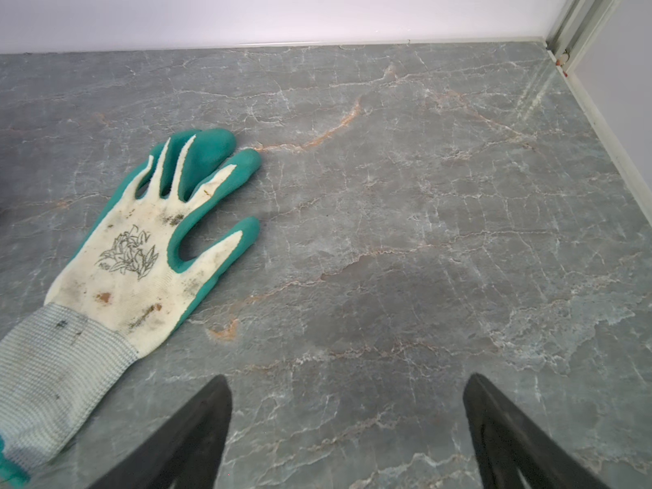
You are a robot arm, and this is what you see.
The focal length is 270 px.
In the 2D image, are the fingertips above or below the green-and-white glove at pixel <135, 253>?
below
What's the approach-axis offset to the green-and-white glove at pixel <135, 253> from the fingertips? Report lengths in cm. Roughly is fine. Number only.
10
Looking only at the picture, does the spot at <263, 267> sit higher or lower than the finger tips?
higher
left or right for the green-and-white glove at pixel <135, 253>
left
